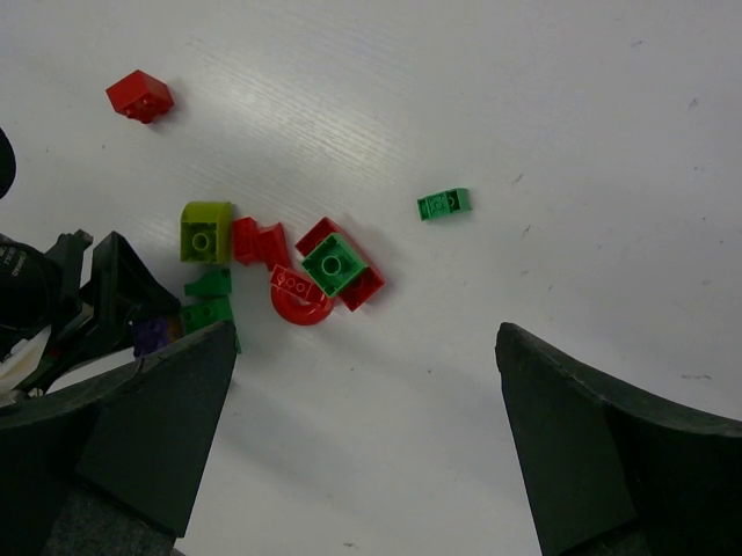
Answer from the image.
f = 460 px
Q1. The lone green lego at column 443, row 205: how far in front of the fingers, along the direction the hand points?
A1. That'd be 15.6 centimeters.

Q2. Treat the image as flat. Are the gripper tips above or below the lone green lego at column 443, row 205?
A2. The gripper tips appear below the lone green lego at column 443, row 205 in the image.

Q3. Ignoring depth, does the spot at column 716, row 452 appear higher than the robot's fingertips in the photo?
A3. No.

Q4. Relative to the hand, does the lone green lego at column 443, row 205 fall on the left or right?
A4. It's right for the lone green lego at column 443, row 205.

